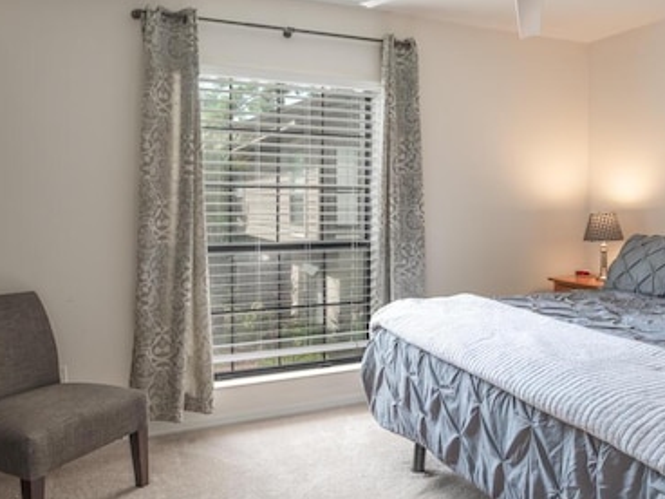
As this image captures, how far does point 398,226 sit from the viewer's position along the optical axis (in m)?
3.78

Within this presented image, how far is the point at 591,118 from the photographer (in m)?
4.41

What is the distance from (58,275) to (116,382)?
2.08 ft

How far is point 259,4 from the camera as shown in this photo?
3506mm

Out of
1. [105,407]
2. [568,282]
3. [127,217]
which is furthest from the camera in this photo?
[568,282]

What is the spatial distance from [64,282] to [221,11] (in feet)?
5.54

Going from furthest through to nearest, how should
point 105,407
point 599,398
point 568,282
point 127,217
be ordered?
1. point 568,282
2. point 127,217
3. point 105,407
4. point 599,398

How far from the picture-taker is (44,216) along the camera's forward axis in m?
3.20

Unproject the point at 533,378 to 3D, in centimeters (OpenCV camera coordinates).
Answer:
(62, 39, 184)

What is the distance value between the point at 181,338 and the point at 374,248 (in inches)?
49.5

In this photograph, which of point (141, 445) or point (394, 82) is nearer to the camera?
point (141, 445)

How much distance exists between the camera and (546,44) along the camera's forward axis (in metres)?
4.28

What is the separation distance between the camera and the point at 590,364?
1.86 m

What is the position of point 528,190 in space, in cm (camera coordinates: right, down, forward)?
(142, -43, 428)

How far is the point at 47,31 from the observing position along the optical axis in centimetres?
313

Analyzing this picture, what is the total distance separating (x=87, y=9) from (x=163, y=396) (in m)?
2.06

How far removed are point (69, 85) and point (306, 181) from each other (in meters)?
1.36

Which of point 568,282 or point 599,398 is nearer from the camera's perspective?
point 599,398

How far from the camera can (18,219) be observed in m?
3.16

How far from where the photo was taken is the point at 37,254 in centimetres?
320

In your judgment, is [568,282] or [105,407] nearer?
[105,407]

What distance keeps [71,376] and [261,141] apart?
5.25 feet

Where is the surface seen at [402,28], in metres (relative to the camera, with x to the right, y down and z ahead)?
(0.45, -1.43, 3.83)
